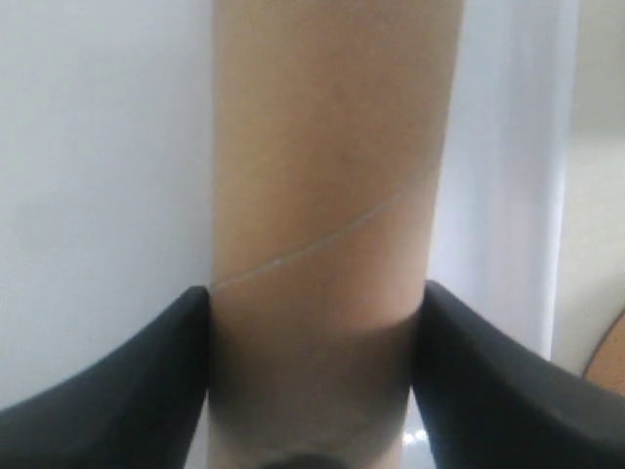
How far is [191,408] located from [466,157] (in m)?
0.108

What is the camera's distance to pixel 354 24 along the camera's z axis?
78 millimetres

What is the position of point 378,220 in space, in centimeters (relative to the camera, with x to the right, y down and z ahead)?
(1.2, 0.1, 8.8)

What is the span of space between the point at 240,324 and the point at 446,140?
0.086 meters

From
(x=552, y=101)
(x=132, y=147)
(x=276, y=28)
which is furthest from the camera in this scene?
(x=552, y=101)

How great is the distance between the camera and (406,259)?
94mm

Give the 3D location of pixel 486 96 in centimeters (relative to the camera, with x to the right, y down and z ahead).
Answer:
(5.2, -3.5, 14.4)

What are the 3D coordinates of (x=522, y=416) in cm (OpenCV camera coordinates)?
(2.9, 2.8, 6.6)

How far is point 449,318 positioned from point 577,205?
97 millimetres

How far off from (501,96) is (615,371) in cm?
11.6

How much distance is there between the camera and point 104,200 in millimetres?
121

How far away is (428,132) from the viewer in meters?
0.088

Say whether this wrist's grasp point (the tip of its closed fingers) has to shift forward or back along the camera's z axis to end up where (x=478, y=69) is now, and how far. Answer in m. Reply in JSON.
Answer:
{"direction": "forward", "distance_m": 0.021}

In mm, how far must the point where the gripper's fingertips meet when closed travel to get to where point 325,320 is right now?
31

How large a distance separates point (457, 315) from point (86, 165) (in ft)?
0.301

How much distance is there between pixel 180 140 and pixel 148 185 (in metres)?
0.014

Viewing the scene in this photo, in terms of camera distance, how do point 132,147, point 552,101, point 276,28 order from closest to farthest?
point 276,28 → point 132,147 → point 552,101

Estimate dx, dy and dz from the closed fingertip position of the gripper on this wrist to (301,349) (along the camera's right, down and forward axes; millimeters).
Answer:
(-3, -6, -27)

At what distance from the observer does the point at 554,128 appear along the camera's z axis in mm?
154

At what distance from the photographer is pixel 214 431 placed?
103 mm

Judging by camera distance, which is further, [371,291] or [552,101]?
[552,101]

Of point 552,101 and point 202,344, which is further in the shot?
point 552,101

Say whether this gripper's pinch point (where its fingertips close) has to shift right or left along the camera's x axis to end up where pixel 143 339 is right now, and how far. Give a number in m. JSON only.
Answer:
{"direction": "left", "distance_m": 0.031}

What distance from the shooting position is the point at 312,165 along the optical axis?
8.4cm

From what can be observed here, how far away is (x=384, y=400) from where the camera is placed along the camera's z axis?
3.95 inches

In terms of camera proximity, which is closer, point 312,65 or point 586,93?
point 312,65

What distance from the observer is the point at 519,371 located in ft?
0.258
